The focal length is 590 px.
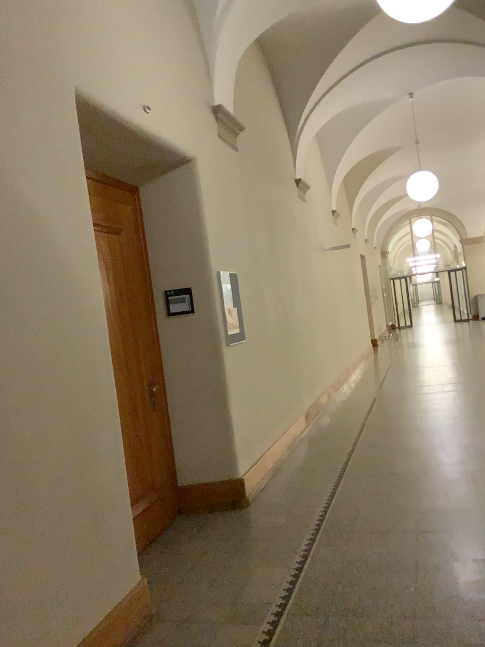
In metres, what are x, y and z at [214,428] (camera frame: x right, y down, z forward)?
(-0.21, 0.81, 4.53)

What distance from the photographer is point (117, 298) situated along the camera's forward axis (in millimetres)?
4105

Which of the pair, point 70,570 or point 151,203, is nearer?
point 70,570

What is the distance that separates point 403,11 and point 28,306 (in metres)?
2.48

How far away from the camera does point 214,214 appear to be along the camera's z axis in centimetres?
473

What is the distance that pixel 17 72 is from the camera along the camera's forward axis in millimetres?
2462

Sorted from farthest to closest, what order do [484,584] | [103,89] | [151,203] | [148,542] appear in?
1. [151,203]
2. [148,542]
3. [103,89]
4. [484,584]

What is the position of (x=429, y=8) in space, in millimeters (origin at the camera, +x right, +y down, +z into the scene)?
(985, -1662, 3108)

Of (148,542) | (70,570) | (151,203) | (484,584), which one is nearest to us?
(70,570)

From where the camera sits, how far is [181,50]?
444 cm

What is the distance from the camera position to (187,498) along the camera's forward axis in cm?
453

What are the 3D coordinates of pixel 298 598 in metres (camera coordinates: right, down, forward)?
(0.28, 1.39, 2.99)

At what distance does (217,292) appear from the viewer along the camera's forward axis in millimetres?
4580

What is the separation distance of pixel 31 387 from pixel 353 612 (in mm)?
1813

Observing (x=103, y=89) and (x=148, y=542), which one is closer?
(x=103, y=89)

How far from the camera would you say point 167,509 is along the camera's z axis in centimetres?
438

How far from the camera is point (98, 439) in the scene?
8.98 ft

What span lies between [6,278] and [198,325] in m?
2.34

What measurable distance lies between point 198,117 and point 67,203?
2273mm

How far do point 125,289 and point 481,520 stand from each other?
2.80m

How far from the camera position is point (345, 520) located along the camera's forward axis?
3.92 metres

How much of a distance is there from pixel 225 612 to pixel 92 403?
125 cm
